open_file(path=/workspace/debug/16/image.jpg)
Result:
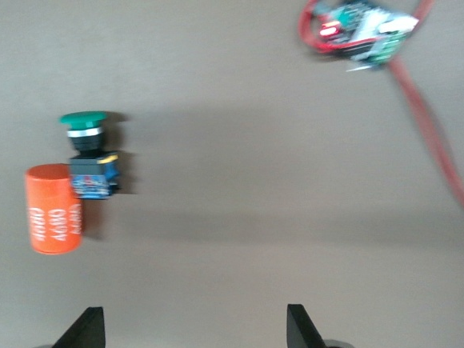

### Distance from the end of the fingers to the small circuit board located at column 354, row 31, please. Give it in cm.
21.1 cm.

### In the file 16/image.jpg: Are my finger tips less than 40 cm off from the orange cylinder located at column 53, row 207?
Yes.

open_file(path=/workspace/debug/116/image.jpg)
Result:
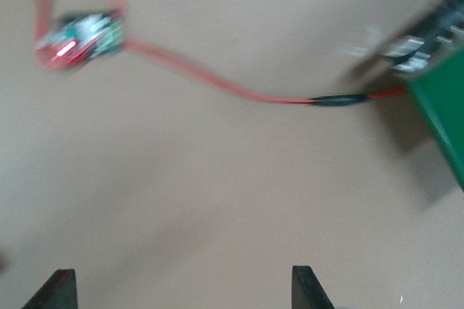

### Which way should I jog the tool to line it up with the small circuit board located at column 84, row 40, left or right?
Left.

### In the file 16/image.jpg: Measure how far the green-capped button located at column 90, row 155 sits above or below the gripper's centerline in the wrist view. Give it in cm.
Up 8.9 cm.

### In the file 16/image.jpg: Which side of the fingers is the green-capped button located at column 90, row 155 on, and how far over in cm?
Left 10.5 cm.

